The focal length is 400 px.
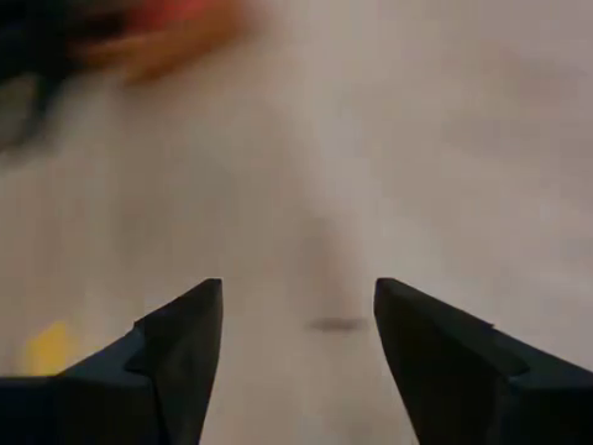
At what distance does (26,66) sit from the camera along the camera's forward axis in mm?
195

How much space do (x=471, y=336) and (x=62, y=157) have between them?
0.456 m

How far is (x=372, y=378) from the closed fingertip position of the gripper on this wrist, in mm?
154

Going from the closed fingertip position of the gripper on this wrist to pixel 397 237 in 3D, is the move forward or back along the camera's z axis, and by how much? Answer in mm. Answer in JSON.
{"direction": "forward", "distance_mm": 163}

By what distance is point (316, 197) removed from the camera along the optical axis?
304 mm

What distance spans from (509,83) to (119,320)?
1.127 feet

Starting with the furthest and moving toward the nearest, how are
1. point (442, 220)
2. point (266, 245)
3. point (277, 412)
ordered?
point (266, 245)
point (442, 220)
point (277, 412)

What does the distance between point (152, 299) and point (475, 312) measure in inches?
8.92

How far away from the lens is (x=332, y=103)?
13.36 inches

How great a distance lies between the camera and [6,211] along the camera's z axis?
40.4 cm

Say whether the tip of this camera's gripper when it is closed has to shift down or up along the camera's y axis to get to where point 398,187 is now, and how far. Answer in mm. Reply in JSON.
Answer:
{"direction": "up", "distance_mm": 44}

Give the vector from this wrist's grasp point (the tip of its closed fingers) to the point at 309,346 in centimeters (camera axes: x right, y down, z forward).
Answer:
(0.6, 6.0, 14.8)

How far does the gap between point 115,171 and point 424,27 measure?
0.310 meters

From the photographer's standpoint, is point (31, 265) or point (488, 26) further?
point (31, 265)

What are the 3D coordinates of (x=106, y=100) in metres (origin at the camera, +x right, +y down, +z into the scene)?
(-0.215, -0.138, 0.437)

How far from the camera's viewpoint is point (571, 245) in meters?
0.242

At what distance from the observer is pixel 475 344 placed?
0.070 meters

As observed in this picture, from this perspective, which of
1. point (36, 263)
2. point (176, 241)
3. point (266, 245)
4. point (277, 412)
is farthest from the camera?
point (36, 263)

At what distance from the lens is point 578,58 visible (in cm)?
29.3

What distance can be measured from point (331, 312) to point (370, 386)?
5.0 cm

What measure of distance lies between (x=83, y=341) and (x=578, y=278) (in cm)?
34.2

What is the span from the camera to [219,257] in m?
0.305

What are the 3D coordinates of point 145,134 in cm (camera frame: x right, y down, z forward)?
(-15.3, -8.9, 39.2)

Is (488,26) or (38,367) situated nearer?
(38,367)

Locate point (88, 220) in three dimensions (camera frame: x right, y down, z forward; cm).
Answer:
(-19.7, -0.2, 36.3)

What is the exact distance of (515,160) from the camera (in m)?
0.273

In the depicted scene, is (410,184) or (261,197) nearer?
(410,184)
